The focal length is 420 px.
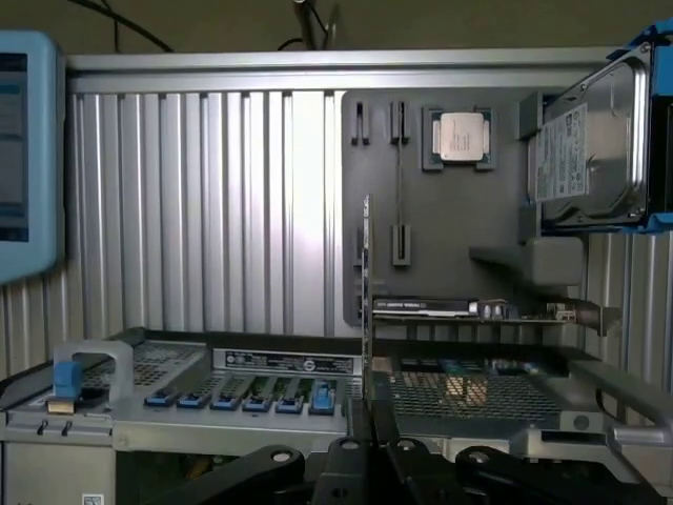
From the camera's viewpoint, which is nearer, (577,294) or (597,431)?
(597,431)

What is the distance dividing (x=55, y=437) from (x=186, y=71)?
1.060 ft

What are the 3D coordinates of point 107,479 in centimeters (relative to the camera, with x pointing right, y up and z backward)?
(-13.3, -12.9, -23.9)

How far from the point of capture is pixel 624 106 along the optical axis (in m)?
0.239

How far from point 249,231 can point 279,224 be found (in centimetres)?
2.9

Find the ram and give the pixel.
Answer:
[365, 295]

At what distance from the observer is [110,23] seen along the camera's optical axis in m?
1.233

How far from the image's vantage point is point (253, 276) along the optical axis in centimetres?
39.5

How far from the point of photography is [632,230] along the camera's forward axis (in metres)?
0.240

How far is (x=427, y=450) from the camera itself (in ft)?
0.322

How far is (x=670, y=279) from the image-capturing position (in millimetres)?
380

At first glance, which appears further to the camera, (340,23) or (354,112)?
(340,23)

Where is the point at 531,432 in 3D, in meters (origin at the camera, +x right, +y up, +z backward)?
(0.114, -0.102, -0.239)

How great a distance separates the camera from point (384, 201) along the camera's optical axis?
1.241 feet

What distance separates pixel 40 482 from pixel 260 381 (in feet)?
0.501

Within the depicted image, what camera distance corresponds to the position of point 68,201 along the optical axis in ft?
1.307

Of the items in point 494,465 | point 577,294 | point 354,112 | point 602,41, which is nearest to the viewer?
point 494,465

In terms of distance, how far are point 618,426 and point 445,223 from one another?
0.663 ft
